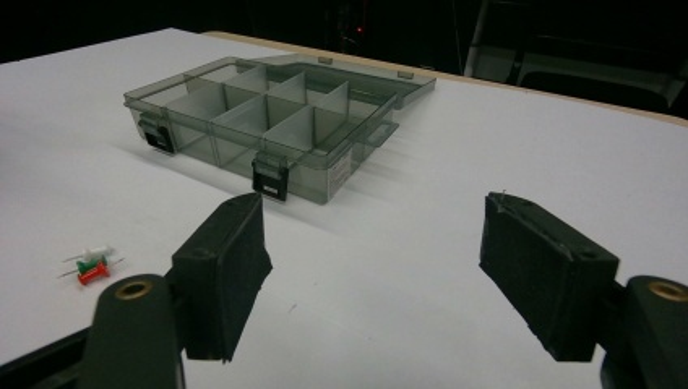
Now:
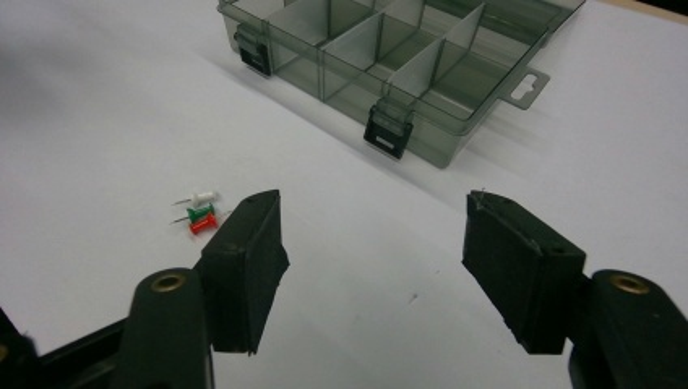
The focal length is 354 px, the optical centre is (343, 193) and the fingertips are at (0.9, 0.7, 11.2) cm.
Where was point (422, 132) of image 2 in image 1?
[302, 177]
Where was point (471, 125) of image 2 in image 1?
[333, 160]
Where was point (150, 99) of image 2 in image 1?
[55, 181]
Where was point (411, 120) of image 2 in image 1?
[285, 165]
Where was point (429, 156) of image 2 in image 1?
[310, 196]
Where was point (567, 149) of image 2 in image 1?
[428, 179]
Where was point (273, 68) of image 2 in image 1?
[176, 147]
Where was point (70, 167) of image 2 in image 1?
out of view
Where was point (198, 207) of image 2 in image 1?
[89, 261]
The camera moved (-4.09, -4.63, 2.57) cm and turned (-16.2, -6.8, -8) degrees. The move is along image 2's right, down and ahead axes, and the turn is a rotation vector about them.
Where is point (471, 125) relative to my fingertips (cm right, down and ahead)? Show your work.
Match in image 1: (333, 160)
Lens distortion: small
With the camera's turn undone = (333, 160) rotated by (16.2, 6.8, 8) degrees = (388, 55)
Shift in x = 388 - 471 = -83 px
Pixels from centre = 388 - 343 = 45 px
Depth = (focal length * move right - pixels from centre * move ahead) / shift = (354 * (-4.09) - 45 * 2.57) / (-83) = (-1447.86 - 115.65) / (-83) = -1563.51 / (-83) = 18.8 cm
Right of the camera = (x - centre x) * depth / focal length = (471 - 343) * 18.8 / 354 = 6.8 cm
Down from the camera = (y - centre y) * depth / focal length = (125 - 193) * 18.8 / 354 = -3.6 cm
Offset = (right, down, depth) - fingertips = (6.8, -3.6, 18.8) - (0.9, 0.7, 11.2) = (5.9, -4.3, 7.6) cm
Is that point where the fingertips would close? no
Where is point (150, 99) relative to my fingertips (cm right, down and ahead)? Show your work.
Match in image 1: (55, 181)
Lens distortion: small
With the camera's turn undone = (55, 181) rotated by (16.2, 6.8, 8) degrees = (115, 45)
Shift in y = 45 - 99 = -54 px
Pixels from centre = 45 - 193 = -148 px
Depth = (focal length * move down - pixels from centre * move ahead) / shift = (354 * (-4.63) - (-148) * 2.57) / (-54) = (-1639.02 - (-380.36)) / (-54) = -1258.66 / (-54) = 23.3 cm
Right of the camera = (x - centre x) * depth / focal length = (150 - 343) * 23.3 / 354 = -12.7 cm
Down from the camera = (y - centre y) * depth / focal length = (99 - 193) * 23.3 / 354 = -6.2 cm
Offset = (right, down, depth) - fingertips = (-12.7, -6.2, 23.3) - (0.9, 0.7, 11.2) = (-13.6, -6.9, 12.1) cm
Is that point where the fingertips would close? no
